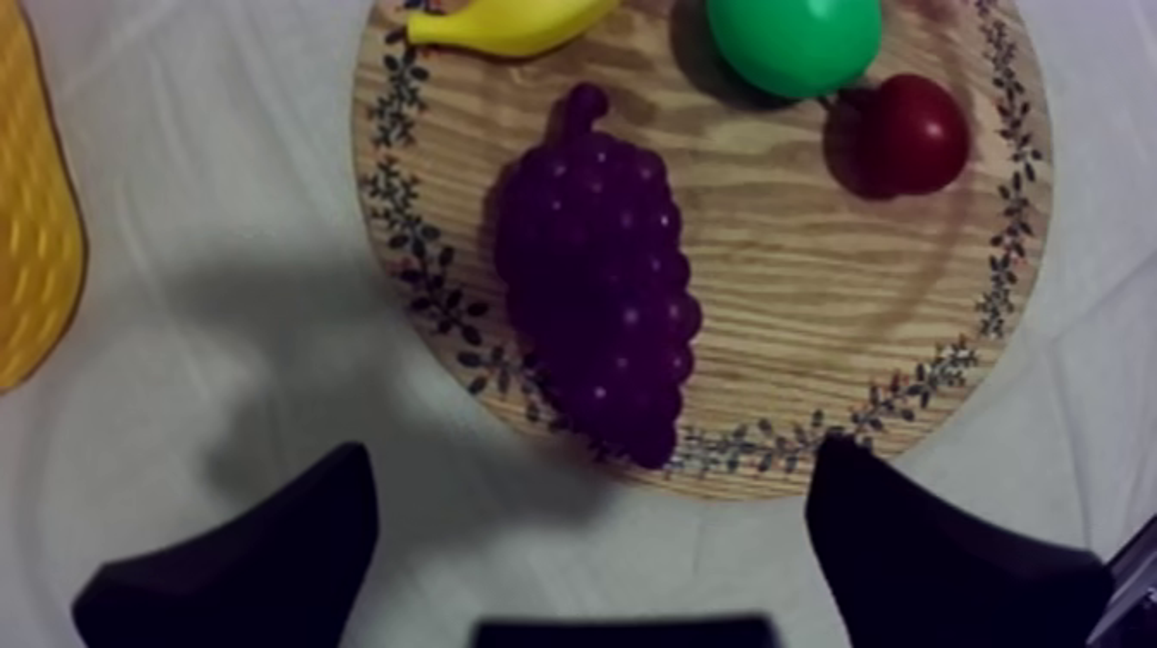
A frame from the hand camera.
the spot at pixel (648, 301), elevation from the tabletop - 5 cm
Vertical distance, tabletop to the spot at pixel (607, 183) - 5 cm
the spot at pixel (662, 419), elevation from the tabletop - 5 cm
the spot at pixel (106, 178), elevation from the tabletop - 0 cm
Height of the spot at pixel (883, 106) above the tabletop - 4 cm
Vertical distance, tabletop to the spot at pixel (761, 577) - 0 cm
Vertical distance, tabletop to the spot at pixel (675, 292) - 5 cm
